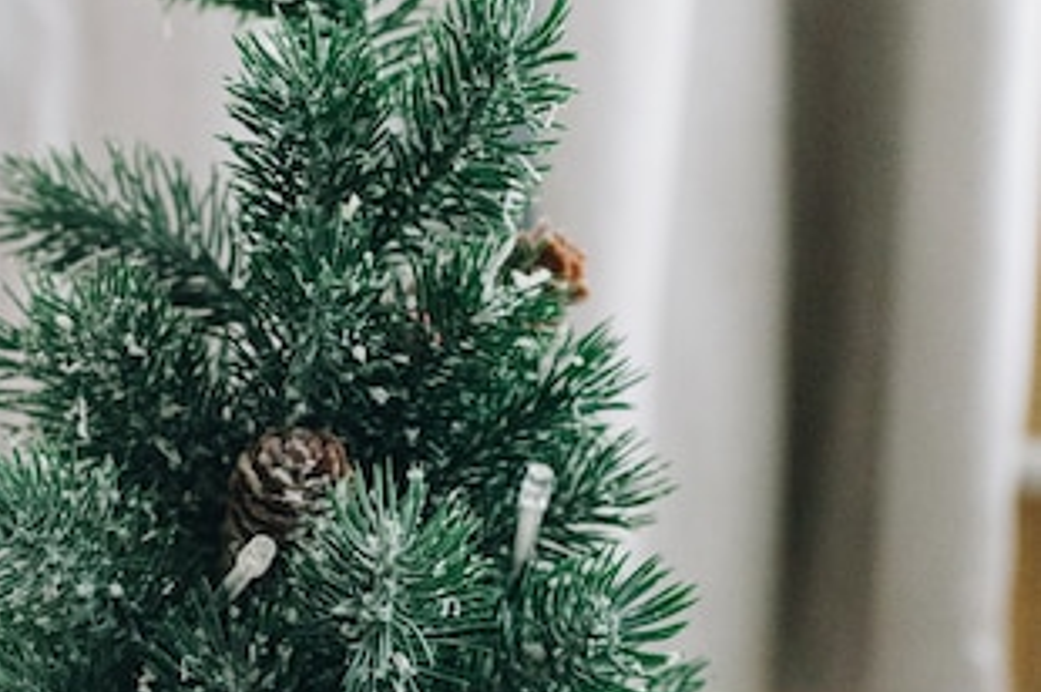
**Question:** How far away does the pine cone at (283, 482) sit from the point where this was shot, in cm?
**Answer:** Estimated at 60.4 cm.

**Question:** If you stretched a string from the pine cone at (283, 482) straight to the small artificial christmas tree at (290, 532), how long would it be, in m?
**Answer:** The distance is about 0.009 m.

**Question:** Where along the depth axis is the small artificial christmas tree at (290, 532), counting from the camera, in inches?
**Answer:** I'd say 23.8 in.

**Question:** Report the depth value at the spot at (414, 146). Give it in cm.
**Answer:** About 61.8 cm from the camera.

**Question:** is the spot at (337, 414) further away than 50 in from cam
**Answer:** No

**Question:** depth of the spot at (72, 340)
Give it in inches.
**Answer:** It's 24.7 in away.

